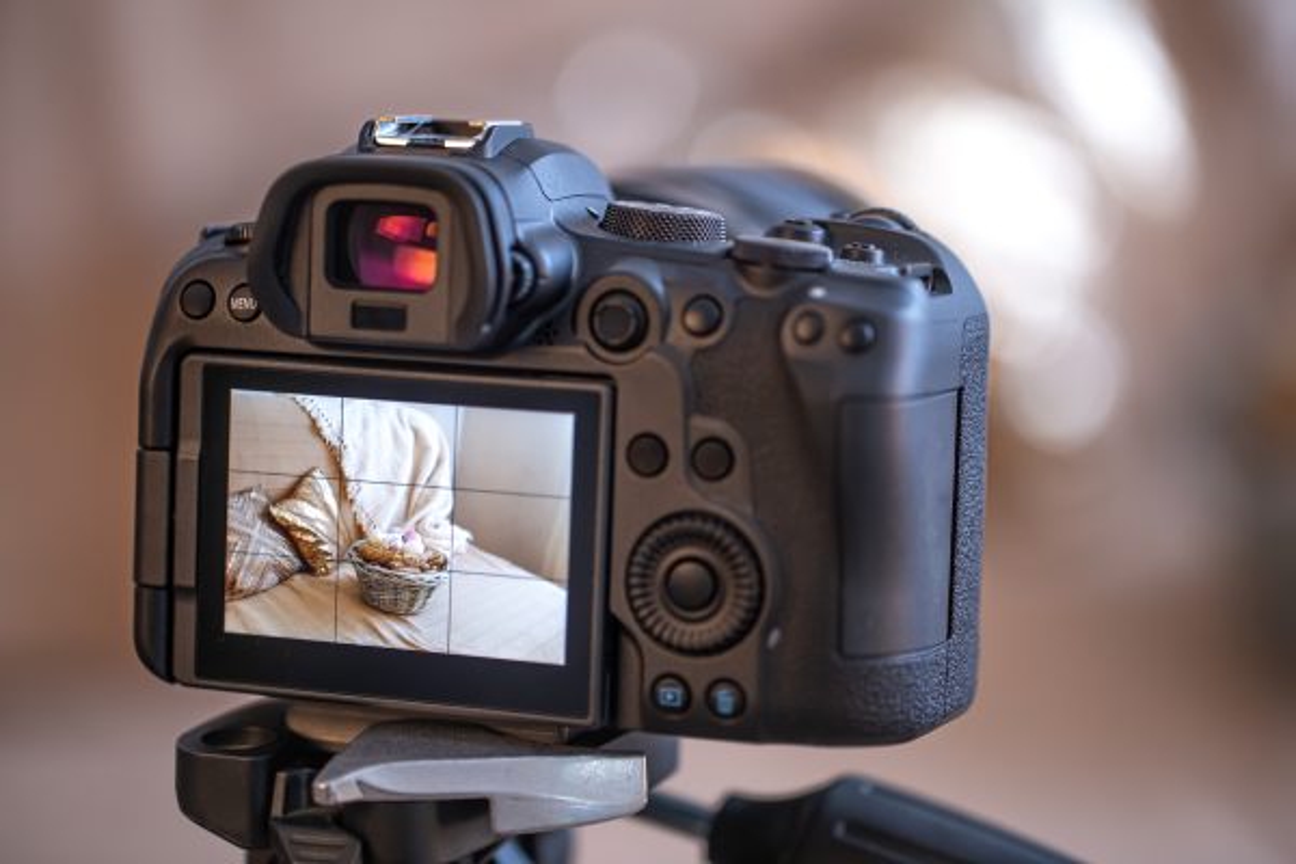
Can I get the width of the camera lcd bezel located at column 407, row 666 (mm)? approximately 70 mm
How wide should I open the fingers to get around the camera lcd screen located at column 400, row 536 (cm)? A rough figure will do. approximately 7 cm
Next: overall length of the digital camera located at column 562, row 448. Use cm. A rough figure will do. approximately 14 cm
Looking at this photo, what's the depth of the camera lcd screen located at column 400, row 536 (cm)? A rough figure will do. approximately 48 cm
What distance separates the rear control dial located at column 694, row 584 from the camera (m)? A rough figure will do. approximately 0.47 m
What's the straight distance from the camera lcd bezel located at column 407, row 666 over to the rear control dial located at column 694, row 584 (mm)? approximately 53 mm
